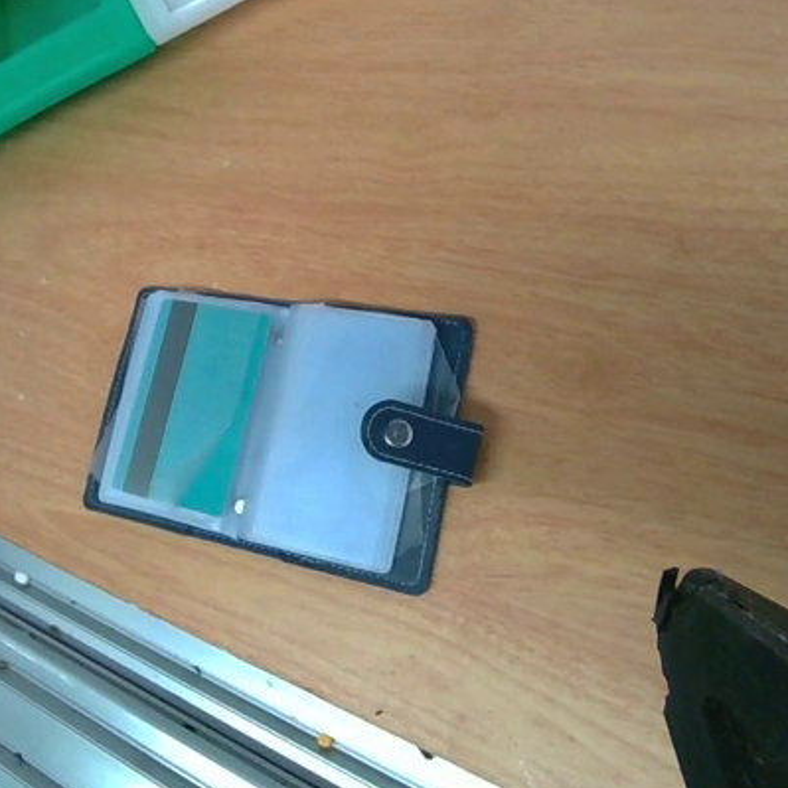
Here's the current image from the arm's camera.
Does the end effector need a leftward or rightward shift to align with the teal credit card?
left
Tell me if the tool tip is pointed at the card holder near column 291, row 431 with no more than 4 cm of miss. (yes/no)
no
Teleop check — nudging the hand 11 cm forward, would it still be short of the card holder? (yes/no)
yes
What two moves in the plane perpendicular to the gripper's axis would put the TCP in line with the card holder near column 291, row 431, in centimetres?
0.3 cm left; 9.5 cm down
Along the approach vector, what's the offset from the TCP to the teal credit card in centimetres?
22.0 cm
